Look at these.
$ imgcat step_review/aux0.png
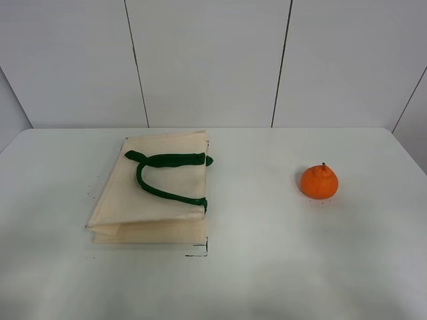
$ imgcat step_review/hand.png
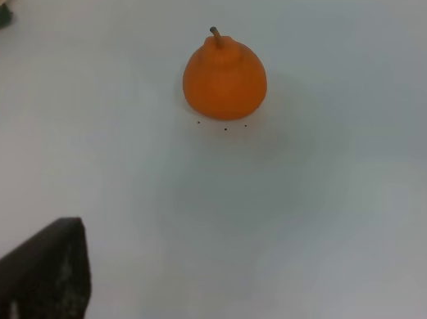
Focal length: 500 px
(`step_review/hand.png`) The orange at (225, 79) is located 346 millimeters from the end effector's fingertips.
